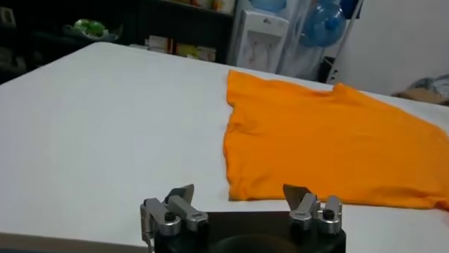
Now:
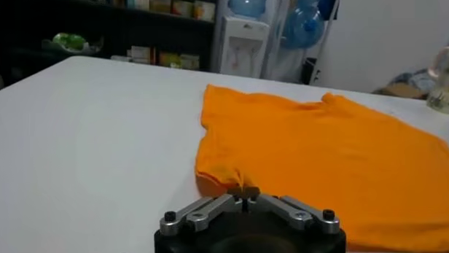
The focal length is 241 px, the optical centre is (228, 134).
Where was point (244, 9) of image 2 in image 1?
[264, 4]
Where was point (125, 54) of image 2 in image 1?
[143, 43]
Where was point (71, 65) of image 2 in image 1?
[94, 51]
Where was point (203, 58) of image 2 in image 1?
[220, 51]
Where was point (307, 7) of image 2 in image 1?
[329, 5]
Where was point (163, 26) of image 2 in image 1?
[182, 17]
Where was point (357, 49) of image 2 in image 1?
[378, 50]
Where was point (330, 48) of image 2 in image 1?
[349, 48]
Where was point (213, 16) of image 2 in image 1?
[232, 9]
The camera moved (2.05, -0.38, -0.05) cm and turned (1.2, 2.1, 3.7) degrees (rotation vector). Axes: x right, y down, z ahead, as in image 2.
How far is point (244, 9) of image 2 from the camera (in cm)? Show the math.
In image 1: (264, 4)
Lens distortion: small
With the camera's turn undone = (264, 4) rotated by (-1.2, -2.1, -3.7) degrees = (247, 9)
Shift in x = 247 − 244 = 3 px, too small to triangulate
Depth by eye ≈ 160.0 cm
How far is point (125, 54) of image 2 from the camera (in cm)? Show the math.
In image 1: (143, 43)
Lens distortion: small
With the camera's turn undone = (143, 43) rotated by (-1.2, -2.1, -3.7) degrees = (128, 53)
Shift in x = 128 − 125 = 3 px, too small to triangulate
Depth by eye ≈ 189.8 cm
